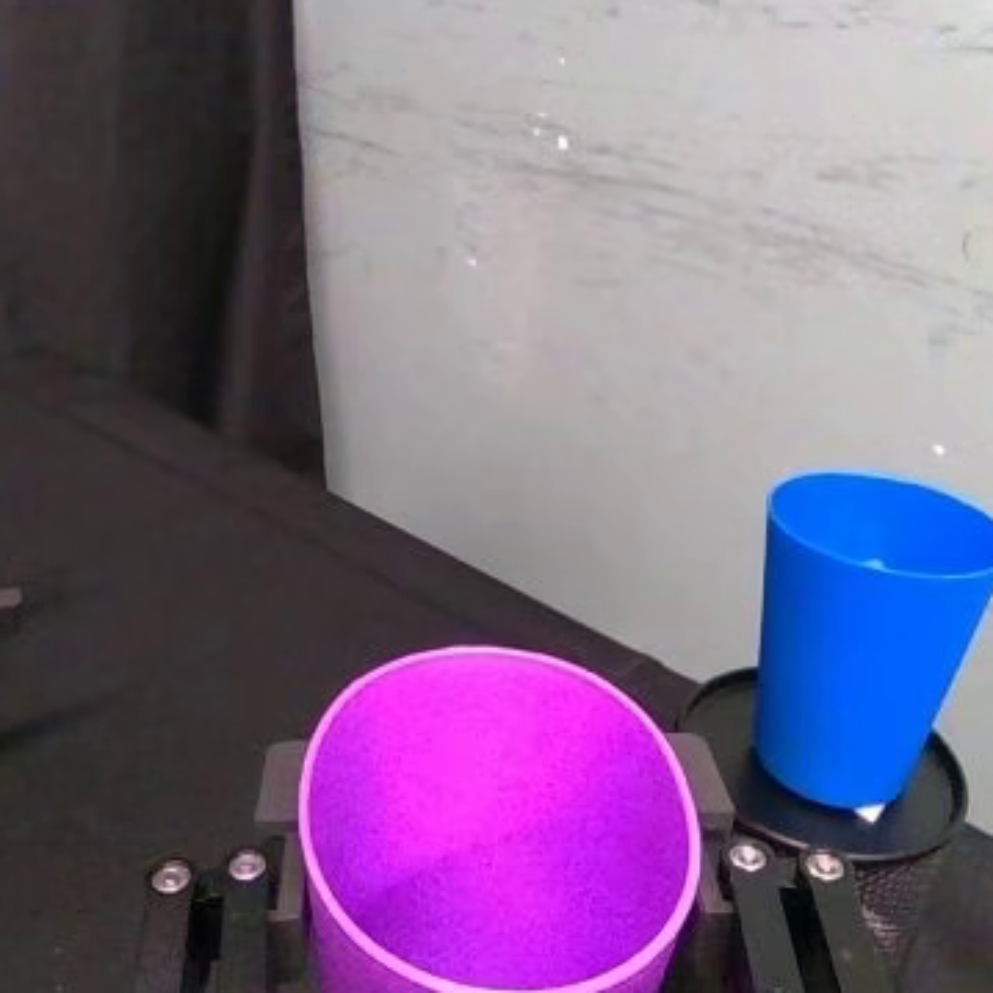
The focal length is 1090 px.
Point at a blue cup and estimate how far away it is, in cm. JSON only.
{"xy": [842, 601], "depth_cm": 27.9}
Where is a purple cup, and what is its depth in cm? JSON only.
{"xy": [499, 822], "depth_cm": 16.7}
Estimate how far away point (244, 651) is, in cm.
52.4
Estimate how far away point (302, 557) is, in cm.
60.5
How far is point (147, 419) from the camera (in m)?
0.76
